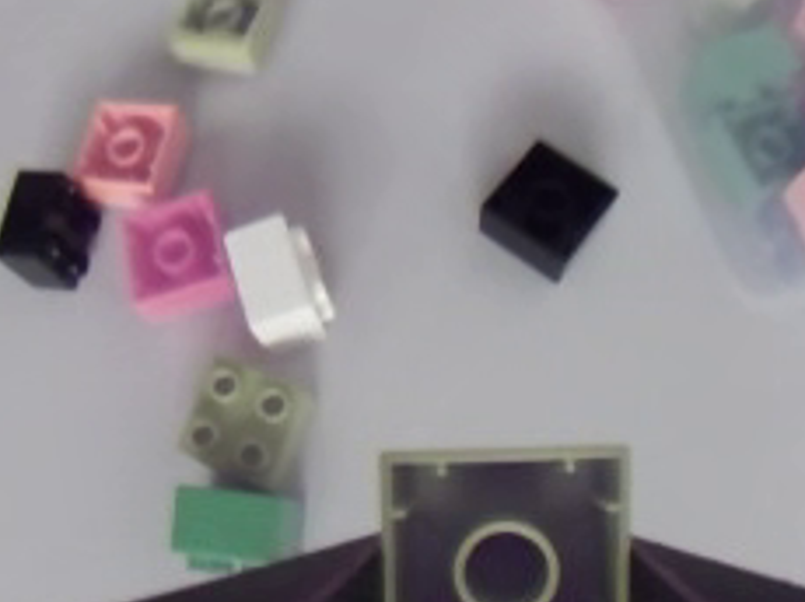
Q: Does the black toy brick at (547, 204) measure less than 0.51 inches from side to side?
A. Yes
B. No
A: B
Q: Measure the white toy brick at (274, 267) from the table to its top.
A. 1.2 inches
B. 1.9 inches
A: A
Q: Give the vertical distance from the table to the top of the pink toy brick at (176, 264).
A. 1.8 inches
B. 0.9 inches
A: B
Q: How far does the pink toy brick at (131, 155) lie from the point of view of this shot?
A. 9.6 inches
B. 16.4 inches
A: A
